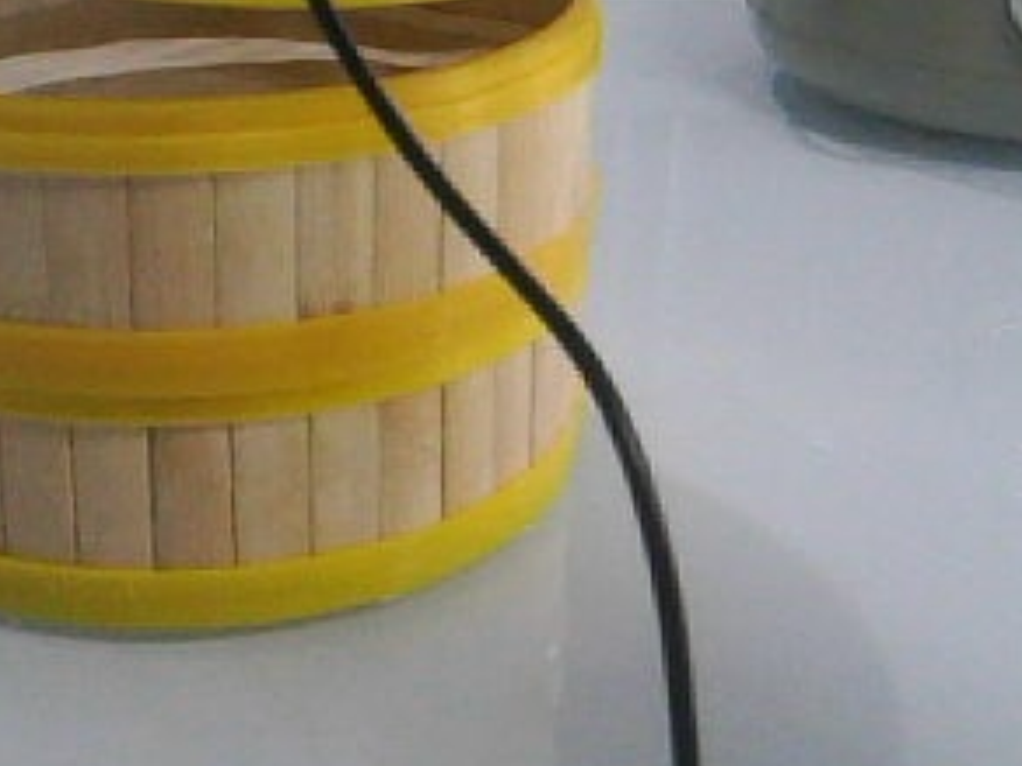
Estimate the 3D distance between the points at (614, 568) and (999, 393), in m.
0.163
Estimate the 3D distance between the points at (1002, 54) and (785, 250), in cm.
12.8
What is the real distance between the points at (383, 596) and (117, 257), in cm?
10.8
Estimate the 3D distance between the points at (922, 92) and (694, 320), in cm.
18.8
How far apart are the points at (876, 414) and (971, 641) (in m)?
0.113
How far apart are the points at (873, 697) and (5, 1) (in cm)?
32.4
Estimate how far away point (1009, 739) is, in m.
0.368
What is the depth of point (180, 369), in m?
0.373
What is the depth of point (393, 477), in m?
0.401
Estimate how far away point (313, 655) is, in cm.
40.0
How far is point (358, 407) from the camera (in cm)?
38.9
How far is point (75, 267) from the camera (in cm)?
36.6
